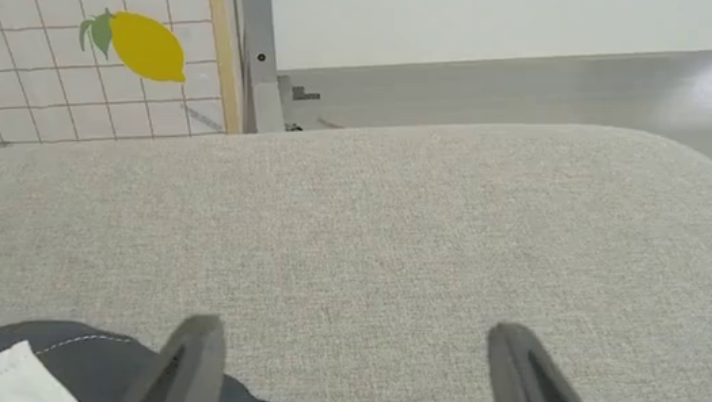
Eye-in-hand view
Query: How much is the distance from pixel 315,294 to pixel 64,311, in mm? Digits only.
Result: 98
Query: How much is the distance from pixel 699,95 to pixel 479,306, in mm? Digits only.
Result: 1058
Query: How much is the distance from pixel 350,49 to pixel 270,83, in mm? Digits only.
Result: 134
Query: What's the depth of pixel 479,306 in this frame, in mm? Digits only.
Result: 267
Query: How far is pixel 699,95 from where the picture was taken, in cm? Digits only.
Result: 116.2
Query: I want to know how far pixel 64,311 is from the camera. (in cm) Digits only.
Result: 25.2
